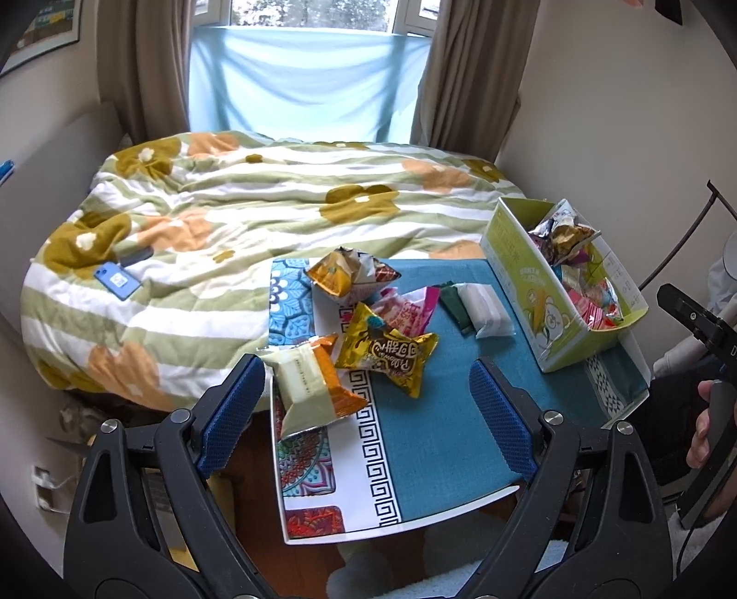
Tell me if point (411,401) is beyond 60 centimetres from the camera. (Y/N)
N

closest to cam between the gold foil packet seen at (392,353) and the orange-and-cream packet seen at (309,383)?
When the gold foil packet seen at (392,353) and the orange-and-cream packet seen at (309,383) are compared by distance to the camera, the closer is the orange-and-cream packet.

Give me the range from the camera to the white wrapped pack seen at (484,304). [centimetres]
In camera coordinates, the white wrapped pack seen at (484,304) has a depth of 42.4 centimetres.

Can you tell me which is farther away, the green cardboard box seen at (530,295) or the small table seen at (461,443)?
Between the green cardboard box seen at (530,295) and the small table seen at (461,443), the more distant from the lens is the green cardboard box.

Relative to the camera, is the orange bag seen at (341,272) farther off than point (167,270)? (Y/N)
N

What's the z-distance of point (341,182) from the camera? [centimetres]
In camera coordinates, point (341,182) has a depth of 99.8 centimetres.

